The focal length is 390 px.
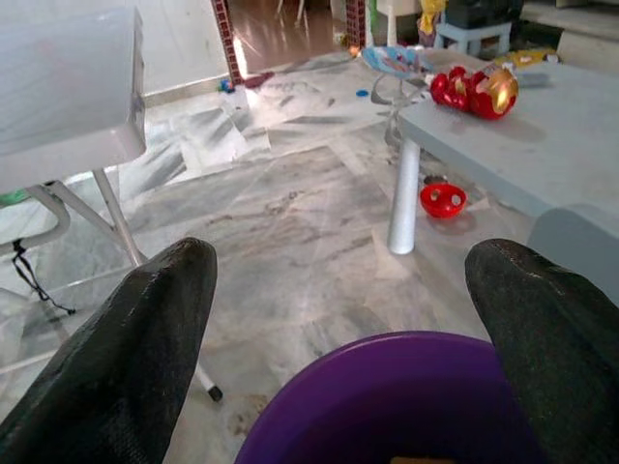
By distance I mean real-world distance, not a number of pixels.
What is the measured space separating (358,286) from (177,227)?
0.729 m

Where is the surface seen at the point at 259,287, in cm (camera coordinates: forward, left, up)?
(119.1, 14.8, -17.8)

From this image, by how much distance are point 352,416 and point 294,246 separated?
953 millimetres

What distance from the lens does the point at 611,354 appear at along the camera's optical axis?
0.193 ft

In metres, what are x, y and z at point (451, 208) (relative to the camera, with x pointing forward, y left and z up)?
(1.252, -0.456, 0.066)

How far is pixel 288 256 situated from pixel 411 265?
1.262ft

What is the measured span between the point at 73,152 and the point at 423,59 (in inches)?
63.22

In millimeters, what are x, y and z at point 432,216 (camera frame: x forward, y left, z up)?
(1300, -412, 43)

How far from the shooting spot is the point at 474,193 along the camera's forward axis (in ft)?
4.473

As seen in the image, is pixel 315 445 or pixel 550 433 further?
pixel 315 445

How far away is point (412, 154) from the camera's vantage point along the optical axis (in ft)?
3.149

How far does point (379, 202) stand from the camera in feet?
4.607

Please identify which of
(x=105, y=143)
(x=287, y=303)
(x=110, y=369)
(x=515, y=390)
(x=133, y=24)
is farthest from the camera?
(x=287, y=303)

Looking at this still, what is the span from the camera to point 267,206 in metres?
1.481

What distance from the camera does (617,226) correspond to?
0.322 m

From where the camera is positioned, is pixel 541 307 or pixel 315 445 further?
pixel 315 445

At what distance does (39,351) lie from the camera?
112.7cm

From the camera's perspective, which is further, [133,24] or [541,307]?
[133,24]

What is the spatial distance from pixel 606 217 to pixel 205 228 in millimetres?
1269

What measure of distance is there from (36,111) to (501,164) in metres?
0.723

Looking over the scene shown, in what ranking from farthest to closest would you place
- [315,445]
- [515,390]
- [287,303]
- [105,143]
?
[287,303], [105,143], [315,445], [515,390]

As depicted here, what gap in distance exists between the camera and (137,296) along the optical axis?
0.227ft

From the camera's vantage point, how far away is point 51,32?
0.926 m
